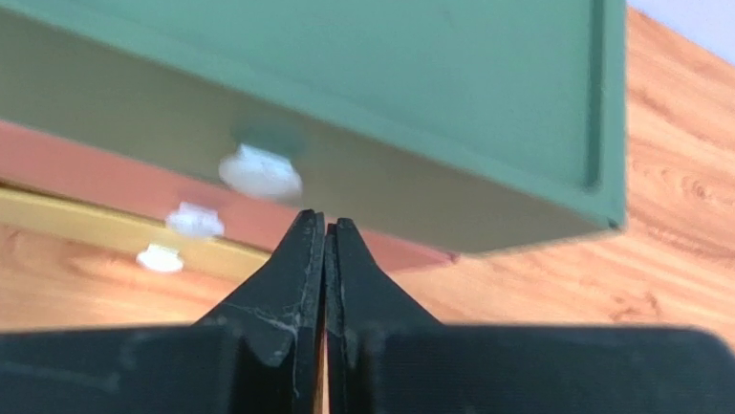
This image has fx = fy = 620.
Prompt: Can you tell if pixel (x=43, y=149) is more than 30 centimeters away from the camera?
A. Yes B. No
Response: B

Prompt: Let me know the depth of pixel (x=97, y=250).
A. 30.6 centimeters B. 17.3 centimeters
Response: A

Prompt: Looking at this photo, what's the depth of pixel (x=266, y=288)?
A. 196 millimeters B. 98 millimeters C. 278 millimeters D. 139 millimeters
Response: B

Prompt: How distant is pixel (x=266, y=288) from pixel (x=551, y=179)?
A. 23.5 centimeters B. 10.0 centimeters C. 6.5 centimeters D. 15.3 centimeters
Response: B

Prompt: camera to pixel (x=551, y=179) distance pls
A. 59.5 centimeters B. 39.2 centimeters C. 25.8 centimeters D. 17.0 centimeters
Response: D

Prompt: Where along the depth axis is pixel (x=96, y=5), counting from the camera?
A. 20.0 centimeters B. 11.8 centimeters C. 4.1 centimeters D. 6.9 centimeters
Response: B

